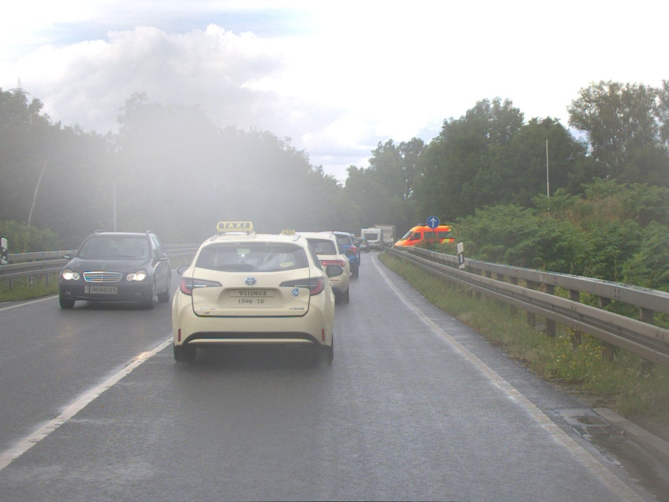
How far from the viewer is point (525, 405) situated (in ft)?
41.2

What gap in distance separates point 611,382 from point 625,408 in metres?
1.54

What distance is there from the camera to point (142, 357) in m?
16.6

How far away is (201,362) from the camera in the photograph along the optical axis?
50.5 feet

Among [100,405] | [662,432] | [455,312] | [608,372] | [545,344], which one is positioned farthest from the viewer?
[455,312]

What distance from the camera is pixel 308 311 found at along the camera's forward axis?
1477cm

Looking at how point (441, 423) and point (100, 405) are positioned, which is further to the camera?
point (100, 405)

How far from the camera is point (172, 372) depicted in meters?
15.1

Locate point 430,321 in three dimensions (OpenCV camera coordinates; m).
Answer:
(1.63, 1.18, 24.30)

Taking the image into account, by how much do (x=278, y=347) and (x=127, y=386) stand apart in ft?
6.19

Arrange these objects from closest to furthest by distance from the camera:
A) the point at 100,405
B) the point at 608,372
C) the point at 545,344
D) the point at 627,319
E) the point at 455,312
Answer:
the point at 100,405 → the point at 627,319 → the point at 608,372 → the point at 545,344 → the point at 455,312

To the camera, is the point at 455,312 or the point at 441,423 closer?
the point at 441,423

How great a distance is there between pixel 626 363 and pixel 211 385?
4540mm

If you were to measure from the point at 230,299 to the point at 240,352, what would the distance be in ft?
1.89

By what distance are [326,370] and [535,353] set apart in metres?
3.20

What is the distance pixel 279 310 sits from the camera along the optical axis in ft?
48.4

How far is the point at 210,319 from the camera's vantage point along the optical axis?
1474 centimetres

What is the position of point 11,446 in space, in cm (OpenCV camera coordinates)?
(-226, 136, 1004)

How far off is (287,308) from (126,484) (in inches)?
245

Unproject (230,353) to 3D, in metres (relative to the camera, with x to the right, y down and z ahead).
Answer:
(-1.09, 1.06, 14.96)

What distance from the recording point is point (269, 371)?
1509cm

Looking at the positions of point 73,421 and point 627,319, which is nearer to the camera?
point 73,421

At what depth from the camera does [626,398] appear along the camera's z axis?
13.1 meters
